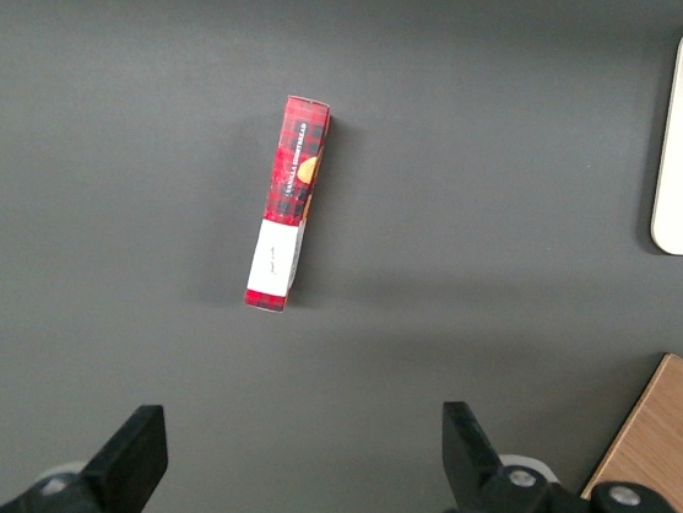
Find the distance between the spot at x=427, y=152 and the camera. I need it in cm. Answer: 53.3 centimetres
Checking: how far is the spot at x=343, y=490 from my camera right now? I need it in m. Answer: 0.617 metres
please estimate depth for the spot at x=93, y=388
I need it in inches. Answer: 22.8 inches
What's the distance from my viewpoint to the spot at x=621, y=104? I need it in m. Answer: 0.531 metres
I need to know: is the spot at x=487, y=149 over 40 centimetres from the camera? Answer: Yep
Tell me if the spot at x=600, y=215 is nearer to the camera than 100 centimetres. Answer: Yep
